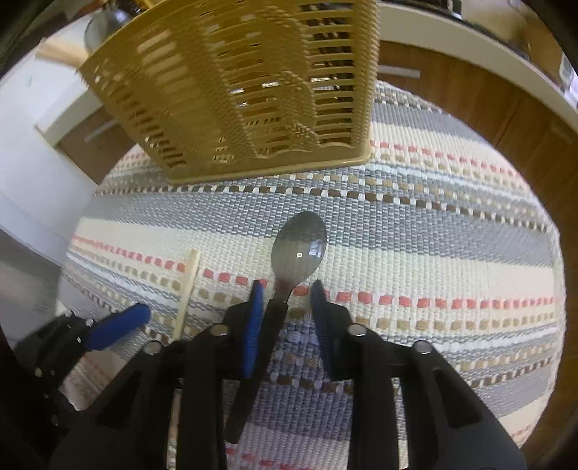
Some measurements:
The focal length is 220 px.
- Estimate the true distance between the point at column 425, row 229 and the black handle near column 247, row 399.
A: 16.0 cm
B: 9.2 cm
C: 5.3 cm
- A
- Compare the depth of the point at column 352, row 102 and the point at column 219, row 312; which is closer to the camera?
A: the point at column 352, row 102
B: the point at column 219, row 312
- A
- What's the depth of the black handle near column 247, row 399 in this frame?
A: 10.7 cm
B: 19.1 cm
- A
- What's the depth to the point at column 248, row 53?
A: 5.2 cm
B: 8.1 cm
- B
